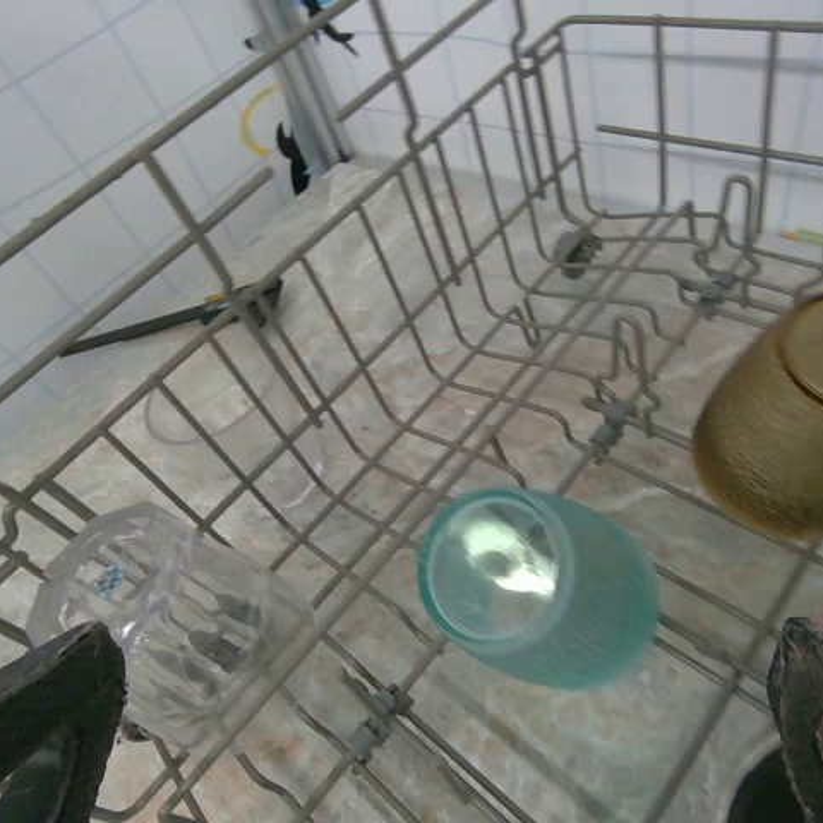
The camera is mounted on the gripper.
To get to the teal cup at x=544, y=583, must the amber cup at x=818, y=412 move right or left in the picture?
left

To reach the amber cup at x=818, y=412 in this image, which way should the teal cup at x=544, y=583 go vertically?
up

